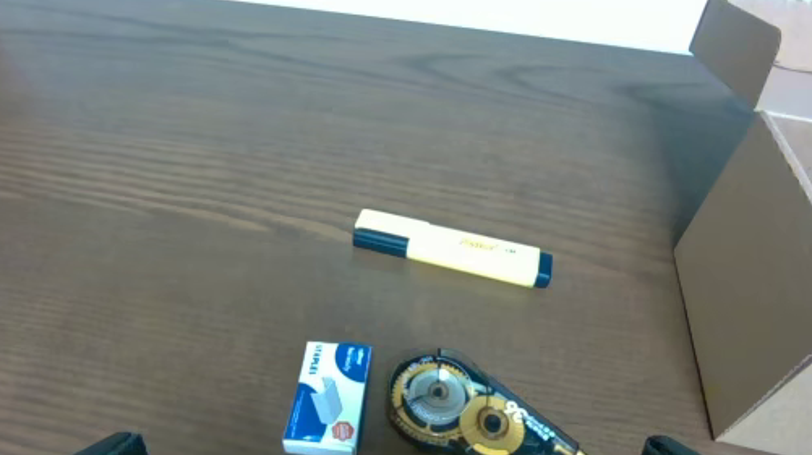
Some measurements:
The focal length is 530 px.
Prompt: Measure the highlighter near (396,235) for me, longest side. [cm] Roughly is fine.
Response: Approx. 12 centimeters

Prompt: Would you say the highlighter near (396,235) is wider than 1 centimeter? Return a boolean.
Response: True

Prompt: I want to know how far the highlighter near (396,235) is from the camera. [cm] Roughly is fine.
Response: Approx. 31 centimeters

